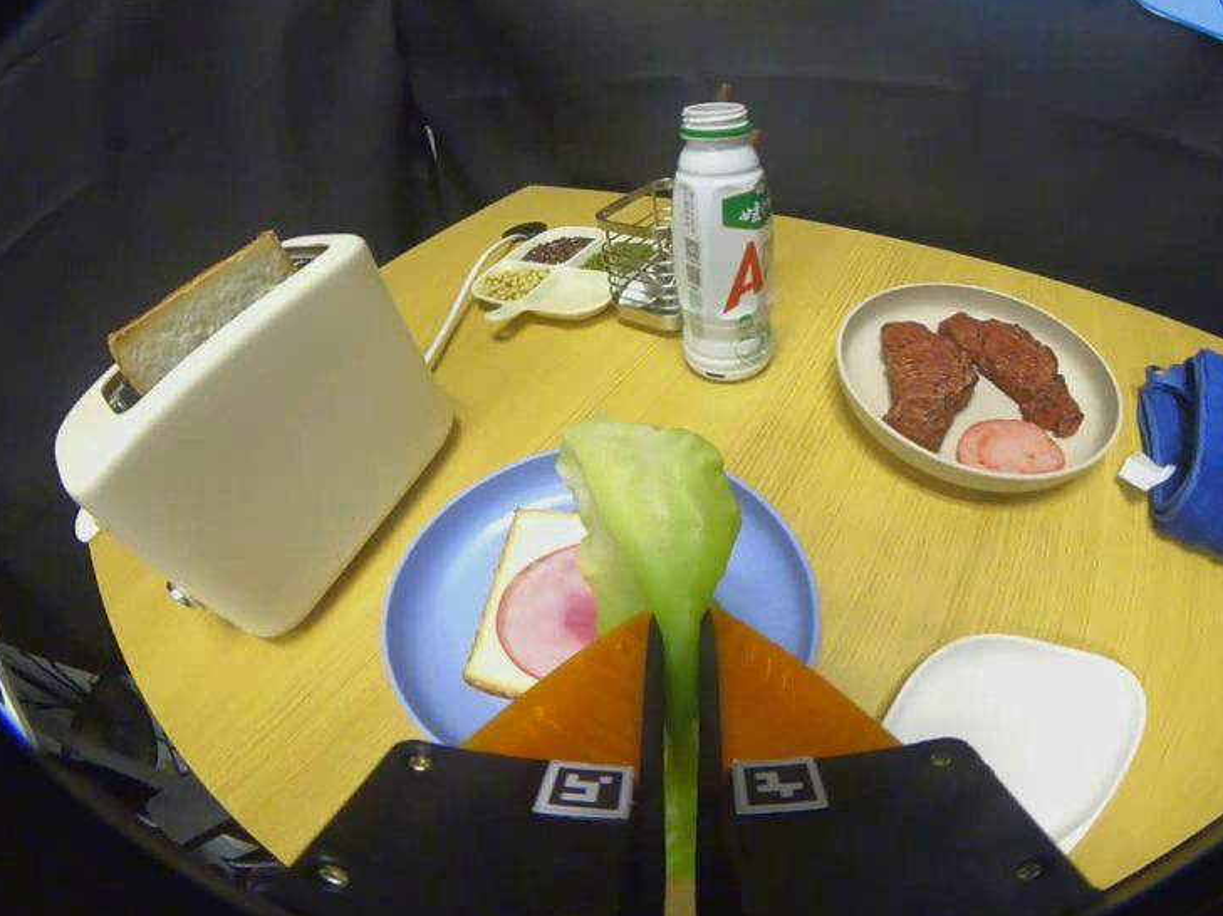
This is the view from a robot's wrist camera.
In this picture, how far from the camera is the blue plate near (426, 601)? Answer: The range from the camera to the blue plate near (426, 601) is 23.3cm.
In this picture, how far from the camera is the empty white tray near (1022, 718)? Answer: The range from the camera to the empty white tray near (1022, 718) is 15.3cm.
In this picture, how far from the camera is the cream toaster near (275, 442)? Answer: The range from the camera to the cream toaster near (275, 442) is 21.3cm.
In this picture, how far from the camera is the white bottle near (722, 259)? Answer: The range from the camera to the white bottle near (722, 259) is 31.7cm.
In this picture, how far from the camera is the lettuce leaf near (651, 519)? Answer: The range from the camera to the lettuce leaf near (651, 519) is 15.2cm.
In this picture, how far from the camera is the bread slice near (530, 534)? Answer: The range from the camera to the bread slice near (530, 534) is 22.2cm.
